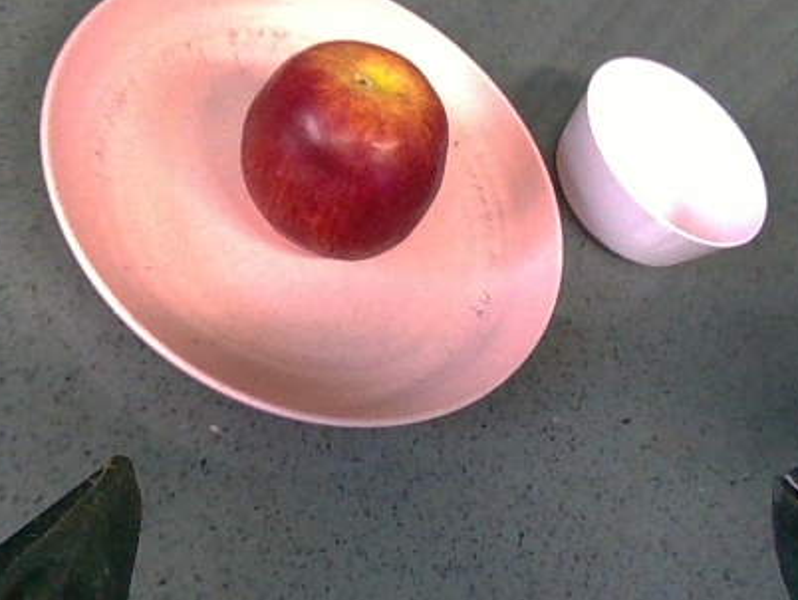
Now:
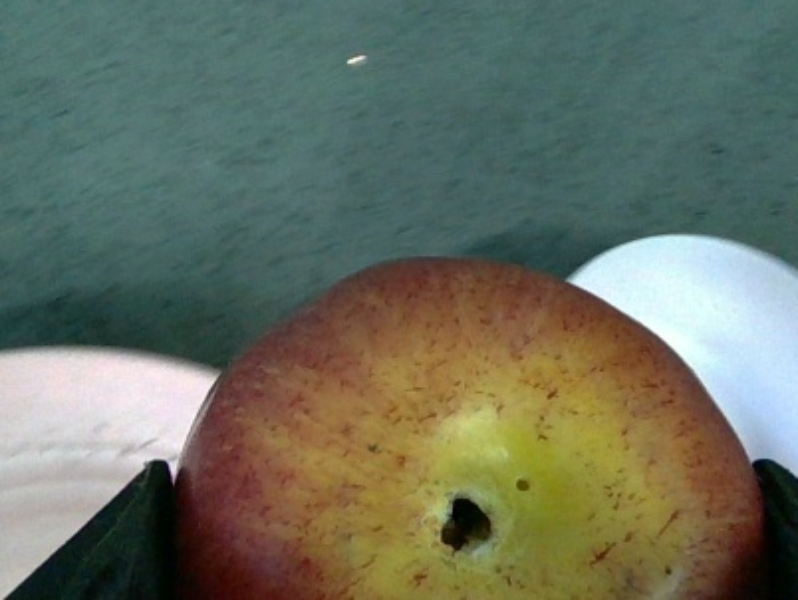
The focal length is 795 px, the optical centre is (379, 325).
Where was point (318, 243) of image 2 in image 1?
[475, 28]
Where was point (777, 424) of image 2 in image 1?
[707, 190]
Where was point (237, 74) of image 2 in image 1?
out of view
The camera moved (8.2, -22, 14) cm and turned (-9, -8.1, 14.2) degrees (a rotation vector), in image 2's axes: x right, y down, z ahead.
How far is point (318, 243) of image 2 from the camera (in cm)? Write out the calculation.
Match in image 1: (475, 28)
Lens distortion: small
With the camera's turn undone = (475, 28) rotated by (9, 8.1, -14.2) degrees = (502, -163)
Disparity in y = -163 - 243 = -406 px
Pixels from centre = -163 - 325 = -488 px
Depth = (focal length * move down - pixels from centre * move ahead) / disparity = (795 * (-22) - (-488) * 14) / (-406) = (-17490 - (-6832)) / (-406) = -10658 / (-406) = 26.3 cm
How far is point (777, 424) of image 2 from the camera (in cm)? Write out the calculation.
Match in image 1: (707, 190)
Lens distortion: small
With the camera's turn undone = (707, 190) rotated by (9, 8.1, -14.2) degrees = (801, -60)
Disparity in y = -60 - 424 = -484 px
Pixels from centre = -60 - 325 = -385 px
Depth = (focal length * move down - pixels from centre * move ahead) / disparity = (795 * (-22) - (-385) * 14) / (-484) = (-17490 - (-5390)) / (-484) = -12100 / (-484) = 25.0 cm
